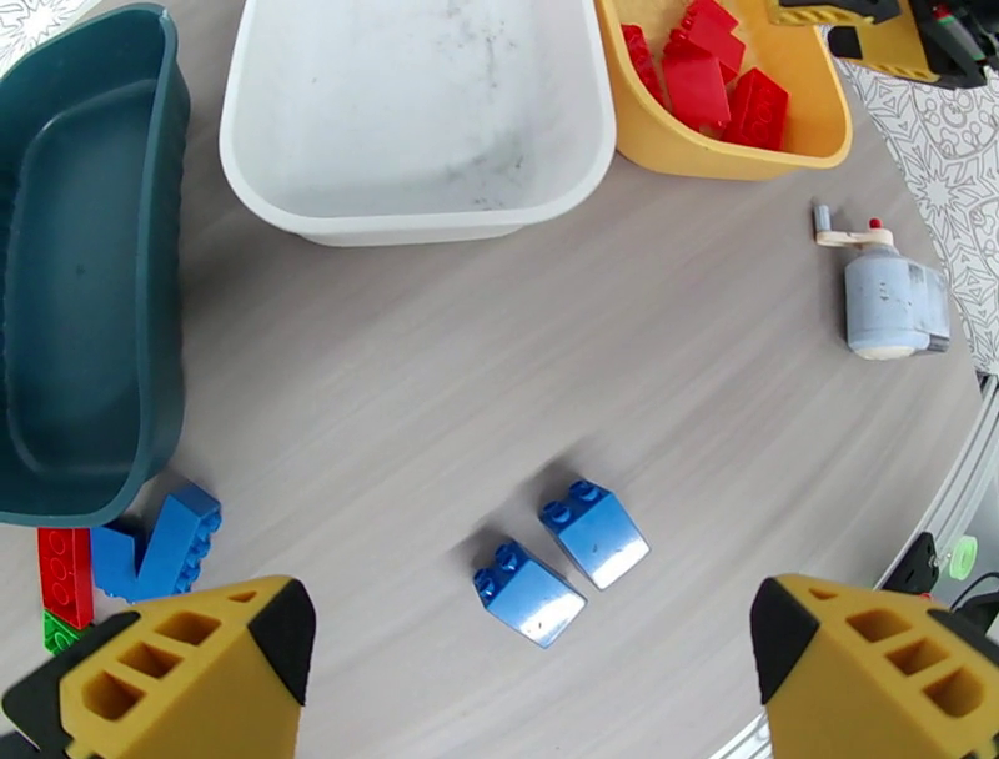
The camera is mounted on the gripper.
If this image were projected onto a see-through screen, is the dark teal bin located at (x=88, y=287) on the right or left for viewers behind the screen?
right
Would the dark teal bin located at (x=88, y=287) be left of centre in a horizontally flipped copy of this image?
no
